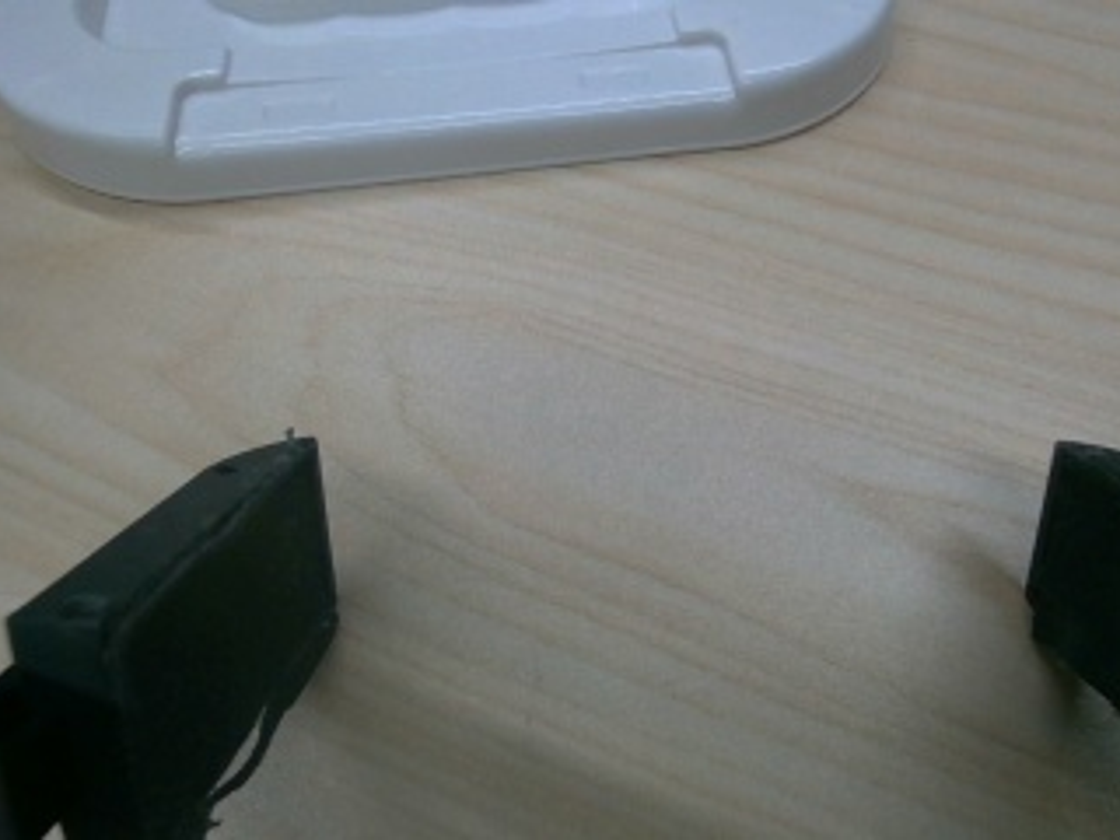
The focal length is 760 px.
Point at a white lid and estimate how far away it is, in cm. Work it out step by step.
Position in the image: (183, 99)
Edge pixels: (1, 101), (848, 101)
Apparent size = 848 − 1 = 847 px
True size ≈ 14.3 cm
Distance from the camera = focal length × true size ÷ apparent size = 760 × 14.3 ÷ 847 = 12.8 cm
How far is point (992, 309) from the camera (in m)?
0.12
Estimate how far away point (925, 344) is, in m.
0.12
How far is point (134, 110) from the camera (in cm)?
12.3
